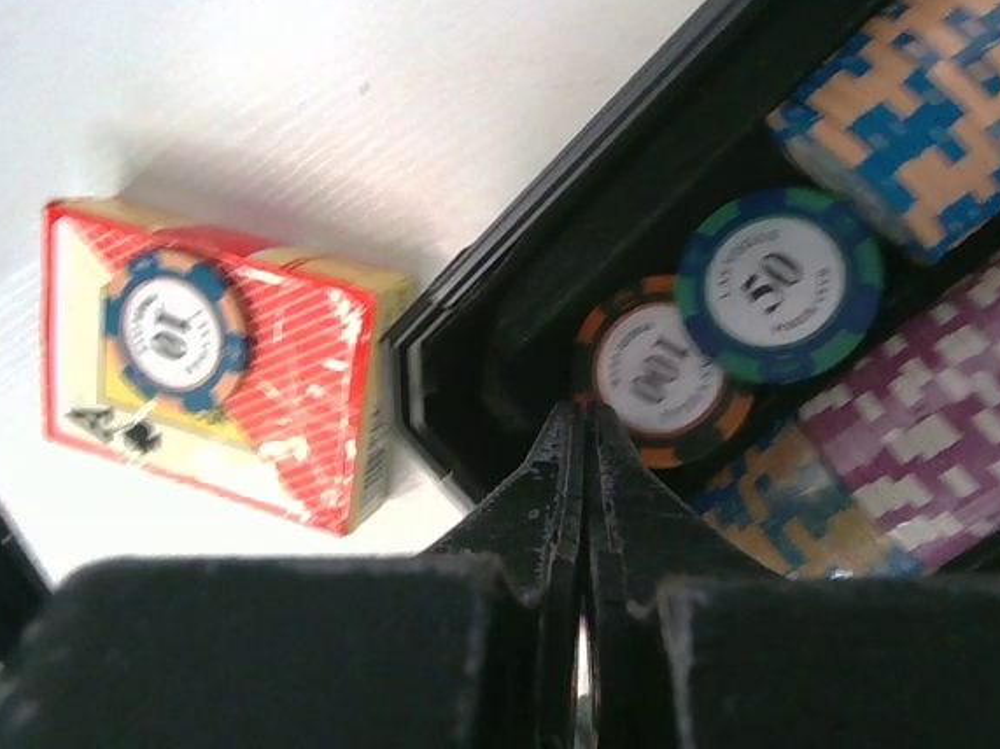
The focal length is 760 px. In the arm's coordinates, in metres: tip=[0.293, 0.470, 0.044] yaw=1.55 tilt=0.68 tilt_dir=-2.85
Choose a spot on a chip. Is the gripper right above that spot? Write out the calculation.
Chip: pixel (780, 284)
Going straight down, the gripper lands at: (598, 395)
Error right in the image: about 0.036 m
Error up in the image: about 0.026 m
Image right, in the arm's axes = (cos(yaw), sin(yaw)) = (cos(1.55), sin(1.55)) = (0.021, 1.000)
Image up, in the arm's axes = (-sin(yaw), cos(yaw)) = (-1.000, 0.021)
Move = error right * image right + error up * image up = 0.036 * (0.021, 1.000) + 0.026 * (-1.000, 0.021) = (-0.025, 0.037) m
Goal = tip + move = (0.293, 0.470) + (-0.025, 0.037) = (0.268, 0.507) m
Length of the move = sqrt((-0.025)^2 + 0.037^2) = 0.045 m
Lined up (within 0.02 m)? 0.045 >= 0.02, so no
